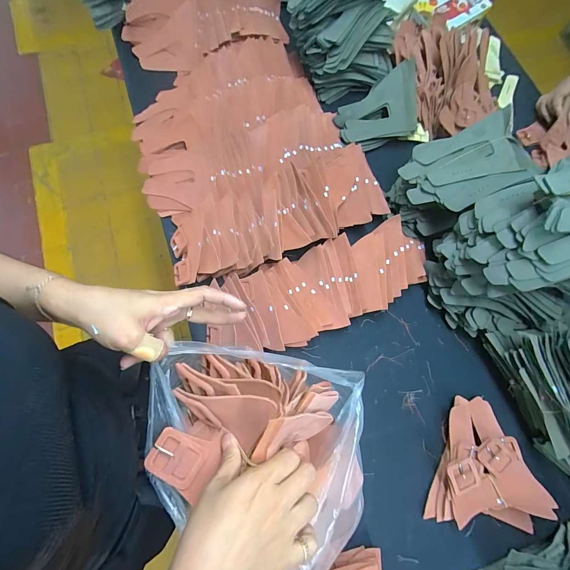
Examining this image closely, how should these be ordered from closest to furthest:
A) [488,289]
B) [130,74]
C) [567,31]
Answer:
[488,289] → [130,74] → [567,31]

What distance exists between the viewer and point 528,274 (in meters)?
0.435

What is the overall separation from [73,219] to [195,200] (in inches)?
54.18

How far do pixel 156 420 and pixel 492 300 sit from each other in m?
0.540

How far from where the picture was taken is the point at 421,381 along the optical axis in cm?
57.3

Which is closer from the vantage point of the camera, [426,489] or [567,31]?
[426,489]

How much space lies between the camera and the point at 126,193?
1.627m

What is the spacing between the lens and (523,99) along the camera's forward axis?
32.11 inches

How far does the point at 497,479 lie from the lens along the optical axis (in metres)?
0.500

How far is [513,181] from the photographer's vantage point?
51.0 cm

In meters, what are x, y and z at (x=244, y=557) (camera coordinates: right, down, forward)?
(-0.029, 0.198, 0.224)

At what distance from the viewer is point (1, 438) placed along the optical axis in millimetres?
179

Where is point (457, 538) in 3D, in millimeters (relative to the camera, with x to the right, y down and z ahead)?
(277, 408, 497)

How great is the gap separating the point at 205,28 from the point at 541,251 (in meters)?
0.858

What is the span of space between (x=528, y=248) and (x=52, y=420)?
54.2 cm

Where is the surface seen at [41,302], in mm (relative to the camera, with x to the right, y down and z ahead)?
(-210, 16, 268)

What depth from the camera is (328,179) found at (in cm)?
60.8

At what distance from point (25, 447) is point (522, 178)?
2.237 ft

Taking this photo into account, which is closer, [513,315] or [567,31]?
[513,315]

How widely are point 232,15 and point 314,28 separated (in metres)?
0.251

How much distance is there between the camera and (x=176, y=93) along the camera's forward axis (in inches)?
29.57

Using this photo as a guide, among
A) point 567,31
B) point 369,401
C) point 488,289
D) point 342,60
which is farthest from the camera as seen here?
point 567,31
